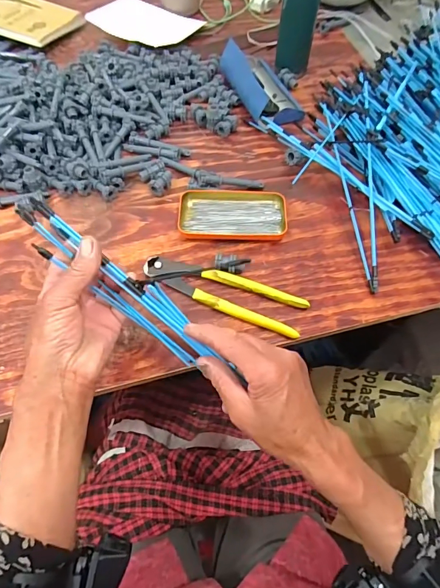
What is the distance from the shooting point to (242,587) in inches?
17.67

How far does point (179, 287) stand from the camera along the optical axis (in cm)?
48.8

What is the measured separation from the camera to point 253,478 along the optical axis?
0.569 meters

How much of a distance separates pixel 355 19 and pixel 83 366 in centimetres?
95.1

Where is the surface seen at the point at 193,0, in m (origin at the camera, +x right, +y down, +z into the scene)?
(-0.058, -0.645, 0.858)

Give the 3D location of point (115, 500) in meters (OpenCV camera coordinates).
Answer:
(-0.146, 0.287, 0.543)

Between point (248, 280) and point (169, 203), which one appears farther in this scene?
point (169, 203)

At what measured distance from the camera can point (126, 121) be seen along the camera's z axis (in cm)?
62.1

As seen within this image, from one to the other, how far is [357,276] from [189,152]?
12.68 inches

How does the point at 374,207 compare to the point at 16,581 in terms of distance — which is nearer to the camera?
the point at 16,581

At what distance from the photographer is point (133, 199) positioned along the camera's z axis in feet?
1.877

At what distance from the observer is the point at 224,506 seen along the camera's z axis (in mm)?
533

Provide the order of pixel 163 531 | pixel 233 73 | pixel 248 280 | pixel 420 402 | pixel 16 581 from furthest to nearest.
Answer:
pixel 233 73
pixel 420 402
pixel 163 531
pixel 248 280
pixel 16 581

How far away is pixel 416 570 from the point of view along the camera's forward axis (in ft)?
1.001

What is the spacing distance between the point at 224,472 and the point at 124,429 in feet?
0.576

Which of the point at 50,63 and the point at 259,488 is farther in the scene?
the point at 50,63

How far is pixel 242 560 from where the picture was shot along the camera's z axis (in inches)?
21.59

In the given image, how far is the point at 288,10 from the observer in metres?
0.654

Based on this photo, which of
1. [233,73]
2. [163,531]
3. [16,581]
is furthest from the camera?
[233,73]

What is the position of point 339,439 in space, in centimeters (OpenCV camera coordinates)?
(10.2, 12.5, 33.4)

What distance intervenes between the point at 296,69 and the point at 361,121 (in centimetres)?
22.5

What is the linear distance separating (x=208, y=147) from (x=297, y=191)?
0.164 metres

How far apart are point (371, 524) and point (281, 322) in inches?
8.54
